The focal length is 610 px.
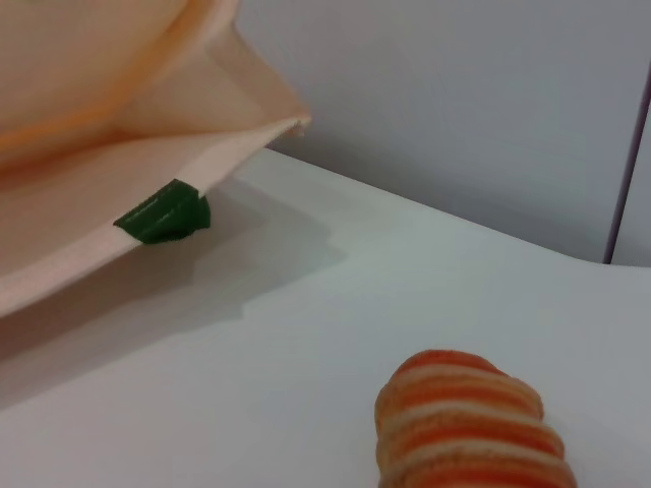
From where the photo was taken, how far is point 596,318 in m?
0.315

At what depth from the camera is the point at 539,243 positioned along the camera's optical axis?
0.433 metres

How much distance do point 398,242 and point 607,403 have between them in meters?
0.158

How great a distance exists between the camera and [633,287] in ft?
1.113

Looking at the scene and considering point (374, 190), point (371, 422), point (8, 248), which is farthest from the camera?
point (374, 190)

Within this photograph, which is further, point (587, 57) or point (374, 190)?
point (374, 190)

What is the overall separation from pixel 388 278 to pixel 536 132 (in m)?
0.141

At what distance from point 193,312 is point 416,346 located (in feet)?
0.387

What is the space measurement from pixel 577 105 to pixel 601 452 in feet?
0.694

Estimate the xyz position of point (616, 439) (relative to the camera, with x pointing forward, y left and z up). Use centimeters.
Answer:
(24.8, -11.4, -7.8)

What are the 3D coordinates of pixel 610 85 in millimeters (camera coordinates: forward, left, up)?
(351, -157, 90)

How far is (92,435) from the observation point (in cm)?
25.6

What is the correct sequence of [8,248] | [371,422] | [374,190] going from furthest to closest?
1. [374,190]
2. [8,248]
3. [371,422]

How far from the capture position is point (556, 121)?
1.256 ft

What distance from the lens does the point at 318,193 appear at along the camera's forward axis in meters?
0.449

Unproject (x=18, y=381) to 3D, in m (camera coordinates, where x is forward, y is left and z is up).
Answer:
(0.283, 0.142, -0.062)

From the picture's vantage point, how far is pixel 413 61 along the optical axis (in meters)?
0.430

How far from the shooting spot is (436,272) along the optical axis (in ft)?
1.162

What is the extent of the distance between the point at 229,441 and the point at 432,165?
278 millimetres

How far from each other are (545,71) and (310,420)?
0.251 m

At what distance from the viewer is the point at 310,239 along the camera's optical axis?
0.391 metres

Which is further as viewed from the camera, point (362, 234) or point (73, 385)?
point (362, 234)

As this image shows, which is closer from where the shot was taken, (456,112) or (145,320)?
(145,320)
